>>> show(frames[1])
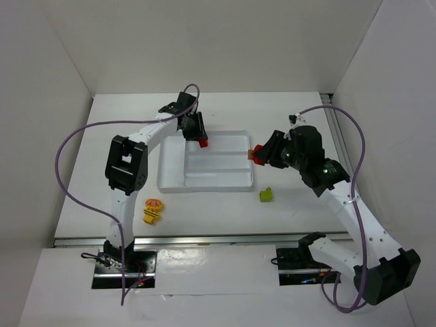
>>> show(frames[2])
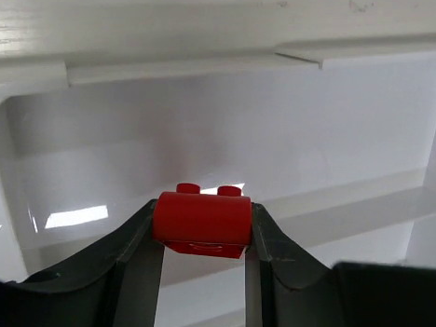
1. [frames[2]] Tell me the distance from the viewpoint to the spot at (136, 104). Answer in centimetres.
16.9
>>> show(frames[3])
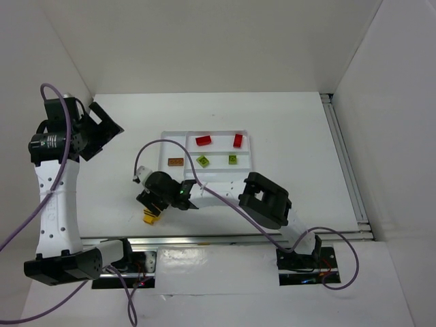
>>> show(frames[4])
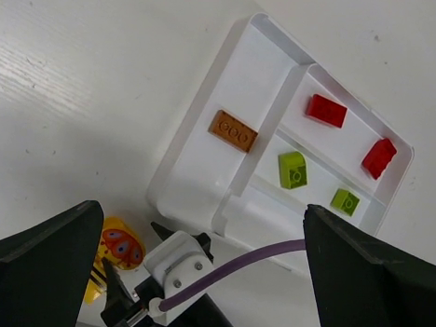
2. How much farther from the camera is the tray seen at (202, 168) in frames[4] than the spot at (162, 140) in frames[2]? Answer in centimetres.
29.6
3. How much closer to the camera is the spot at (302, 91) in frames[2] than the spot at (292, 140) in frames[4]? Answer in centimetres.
31.7
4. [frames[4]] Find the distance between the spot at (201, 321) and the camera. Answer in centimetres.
31.5
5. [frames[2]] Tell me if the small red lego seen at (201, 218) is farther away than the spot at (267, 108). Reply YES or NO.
NO
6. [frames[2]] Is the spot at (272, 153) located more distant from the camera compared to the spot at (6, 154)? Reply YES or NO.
YES
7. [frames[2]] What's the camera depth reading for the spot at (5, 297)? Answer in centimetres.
4.2
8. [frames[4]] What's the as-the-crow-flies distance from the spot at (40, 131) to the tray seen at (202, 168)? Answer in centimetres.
19.5
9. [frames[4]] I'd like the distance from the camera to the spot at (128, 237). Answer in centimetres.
41.6
